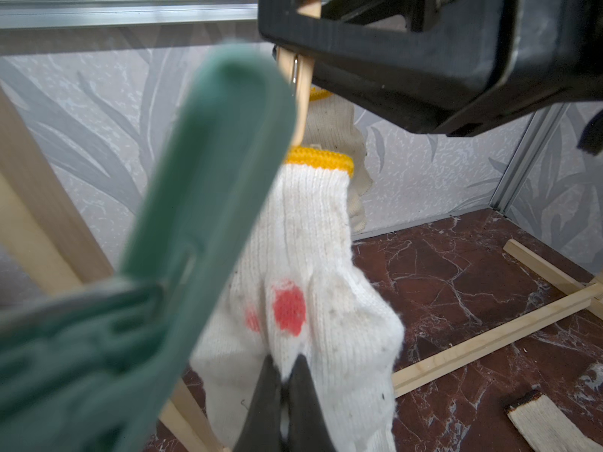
Check if the surface at (433, 124) is closer to camera than the surface at (152, 150). Answer yes or no. Answer: Yes.
Is the surface at (532, 271) nearer than 100cm to the camera or not? Answer yes or no. Answer: Yes.
Which object, the surface at (488, 352) or the surface at (440, 432), has more distance to the camera? Answer: The surface at (488, 352).
Along the viewing direction, how far away is the surface at (508, 252)? Round it. Answer: 54cm.
